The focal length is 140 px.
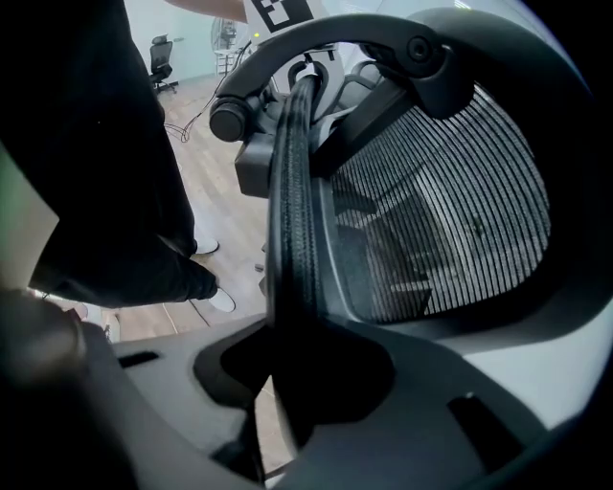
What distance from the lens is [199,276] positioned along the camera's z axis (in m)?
0.640

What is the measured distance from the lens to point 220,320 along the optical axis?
2.730ft

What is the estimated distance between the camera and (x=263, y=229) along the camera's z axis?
3.637ft
